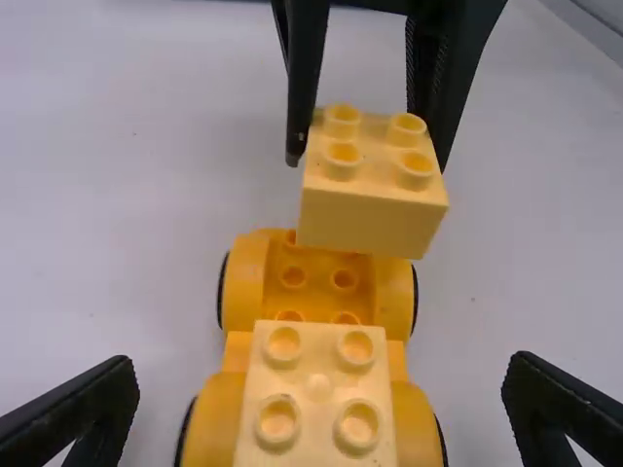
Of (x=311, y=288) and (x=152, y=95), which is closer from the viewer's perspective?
(x=311, y=288)

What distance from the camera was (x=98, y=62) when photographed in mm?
258

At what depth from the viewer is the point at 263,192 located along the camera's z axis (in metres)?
0.181

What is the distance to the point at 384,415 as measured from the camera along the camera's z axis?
78mm

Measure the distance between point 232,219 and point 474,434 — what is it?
0.401ft

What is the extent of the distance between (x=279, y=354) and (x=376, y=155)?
0.168ft

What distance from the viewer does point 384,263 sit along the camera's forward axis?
0.380 ft

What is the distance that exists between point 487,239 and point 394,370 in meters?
0.094

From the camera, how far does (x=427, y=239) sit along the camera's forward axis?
0.294ft

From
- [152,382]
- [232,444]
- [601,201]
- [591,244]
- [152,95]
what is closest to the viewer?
[232,444]

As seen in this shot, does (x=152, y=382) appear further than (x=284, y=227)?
No

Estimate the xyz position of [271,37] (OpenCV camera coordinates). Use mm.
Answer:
(-40, -162, 307)

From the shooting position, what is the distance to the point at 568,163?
0.712 ft

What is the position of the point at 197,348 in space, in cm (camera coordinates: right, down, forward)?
(-4.1, 3.8, 12.7)

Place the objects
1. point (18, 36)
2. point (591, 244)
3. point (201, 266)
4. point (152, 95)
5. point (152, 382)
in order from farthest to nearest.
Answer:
point (18, 36) → point (152, 95) → point (591, 244) → point (201, 266) → point (152, 382)

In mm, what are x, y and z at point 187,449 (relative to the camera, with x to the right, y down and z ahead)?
(-28, 45, 80)

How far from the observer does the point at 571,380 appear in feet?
0.244

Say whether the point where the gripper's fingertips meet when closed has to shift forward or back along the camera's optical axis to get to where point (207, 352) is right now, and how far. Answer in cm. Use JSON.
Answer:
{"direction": "forward", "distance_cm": 3.2}

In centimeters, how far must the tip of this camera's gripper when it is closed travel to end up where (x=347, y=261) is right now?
4.0

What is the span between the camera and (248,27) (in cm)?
31.8

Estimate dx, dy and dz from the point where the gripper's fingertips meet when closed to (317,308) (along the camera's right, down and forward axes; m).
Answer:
(-0.001, -0.013, 0.021)

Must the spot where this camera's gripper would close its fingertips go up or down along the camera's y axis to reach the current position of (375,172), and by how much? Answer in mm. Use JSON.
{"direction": "up", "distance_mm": 49}

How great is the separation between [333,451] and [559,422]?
4.5 cm

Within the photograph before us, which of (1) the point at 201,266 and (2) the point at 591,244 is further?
(2) the point at 591,244

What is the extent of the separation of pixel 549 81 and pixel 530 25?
0.126 meters

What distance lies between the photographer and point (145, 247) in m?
0.154

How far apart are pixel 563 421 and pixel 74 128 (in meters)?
0.243
